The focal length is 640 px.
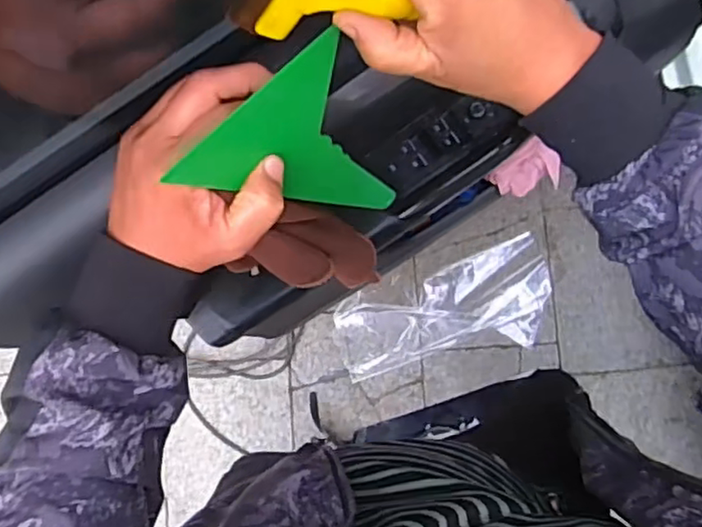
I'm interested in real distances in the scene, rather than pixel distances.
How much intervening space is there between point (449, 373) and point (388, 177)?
825 mm

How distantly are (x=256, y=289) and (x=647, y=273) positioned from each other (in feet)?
1.417

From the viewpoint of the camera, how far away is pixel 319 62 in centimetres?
37.3

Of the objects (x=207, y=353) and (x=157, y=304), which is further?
(x=207, y=353)

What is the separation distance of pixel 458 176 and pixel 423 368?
80.6cm

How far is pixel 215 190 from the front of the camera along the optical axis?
1.290 ft

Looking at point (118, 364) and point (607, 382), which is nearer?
point (118, 364)

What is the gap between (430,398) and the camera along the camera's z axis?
1.459 metres

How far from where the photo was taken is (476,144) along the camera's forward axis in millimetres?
734

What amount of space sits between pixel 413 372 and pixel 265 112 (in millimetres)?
1169

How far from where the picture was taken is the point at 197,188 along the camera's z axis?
1.235ft

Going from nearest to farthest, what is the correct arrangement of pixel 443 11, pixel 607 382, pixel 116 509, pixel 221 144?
pixel 443 11, pixel 221 144, pixel 116 509, pixel 607 382

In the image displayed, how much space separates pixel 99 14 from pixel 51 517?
302 millimetres

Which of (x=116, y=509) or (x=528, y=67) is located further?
(x=116, y=509)

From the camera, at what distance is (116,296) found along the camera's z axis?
1.329ft

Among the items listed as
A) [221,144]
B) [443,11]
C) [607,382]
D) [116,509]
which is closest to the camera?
[443,11]

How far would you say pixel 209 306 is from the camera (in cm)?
72.5

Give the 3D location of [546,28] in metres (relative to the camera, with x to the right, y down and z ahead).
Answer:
(0.106, -0.127, 0.347)

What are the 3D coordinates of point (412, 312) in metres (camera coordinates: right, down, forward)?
(0.144, 0.114, 1.493)

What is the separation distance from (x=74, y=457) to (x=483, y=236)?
1238 millimetres

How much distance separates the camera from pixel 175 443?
1.511 metres

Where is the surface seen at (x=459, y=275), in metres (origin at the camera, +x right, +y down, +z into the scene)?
(0.255, 0.028, 1.505)

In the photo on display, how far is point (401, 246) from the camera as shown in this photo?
35.96 inches
